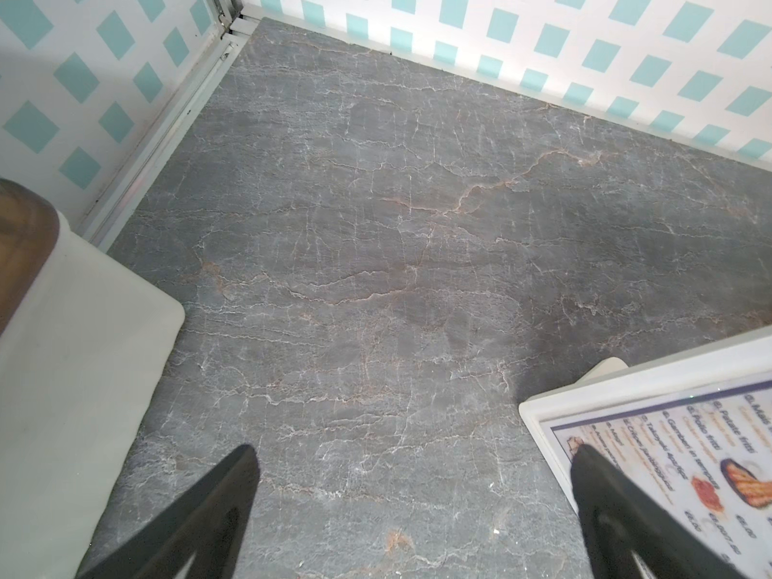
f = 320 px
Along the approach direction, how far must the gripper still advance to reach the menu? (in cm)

3.1

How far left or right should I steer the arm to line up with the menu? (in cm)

right 14.9

